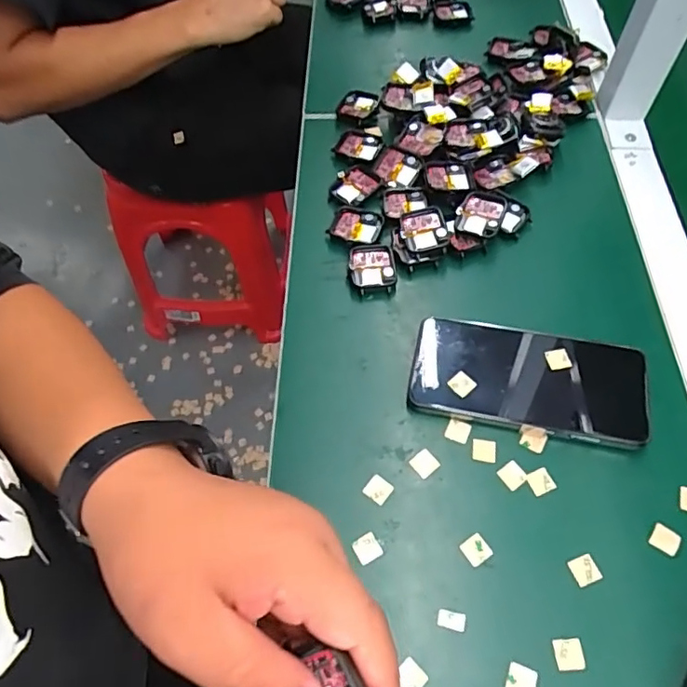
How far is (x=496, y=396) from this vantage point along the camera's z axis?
0.390 metres

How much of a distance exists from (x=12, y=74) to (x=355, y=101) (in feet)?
1.229

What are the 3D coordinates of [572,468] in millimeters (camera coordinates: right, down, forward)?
(155, 85, 373)

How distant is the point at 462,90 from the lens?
551 millimetres

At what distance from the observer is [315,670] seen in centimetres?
21.9

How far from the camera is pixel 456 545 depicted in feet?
1.153

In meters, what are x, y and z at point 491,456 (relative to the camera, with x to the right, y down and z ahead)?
(0.101, 0.078, 0.380)

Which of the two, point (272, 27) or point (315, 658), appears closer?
point (315, 658)

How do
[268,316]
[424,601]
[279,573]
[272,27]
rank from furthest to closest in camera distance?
1. [268,316]
2. [272,27]
3. [424,601]
4. [279,573]

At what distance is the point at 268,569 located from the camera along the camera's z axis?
0.208 meters

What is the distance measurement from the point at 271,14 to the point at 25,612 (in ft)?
2.153

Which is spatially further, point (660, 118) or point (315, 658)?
point (660, 118)

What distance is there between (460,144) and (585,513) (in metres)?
0.339

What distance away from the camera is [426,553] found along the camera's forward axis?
35.0cm

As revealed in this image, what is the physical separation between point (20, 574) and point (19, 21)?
1.891 feet

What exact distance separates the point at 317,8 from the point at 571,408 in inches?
22.50

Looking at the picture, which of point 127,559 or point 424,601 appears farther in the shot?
point 424,601

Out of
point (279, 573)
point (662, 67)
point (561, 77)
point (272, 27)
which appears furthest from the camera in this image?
point (272, 27)

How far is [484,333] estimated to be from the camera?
42.0cm

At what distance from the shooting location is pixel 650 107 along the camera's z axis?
53.4cm

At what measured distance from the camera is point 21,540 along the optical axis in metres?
0.251

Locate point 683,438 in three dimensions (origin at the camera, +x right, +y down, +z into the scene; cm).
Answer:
(23.4, 6.6, 37.9)

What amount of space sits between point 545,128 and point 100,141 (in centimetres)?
62.5
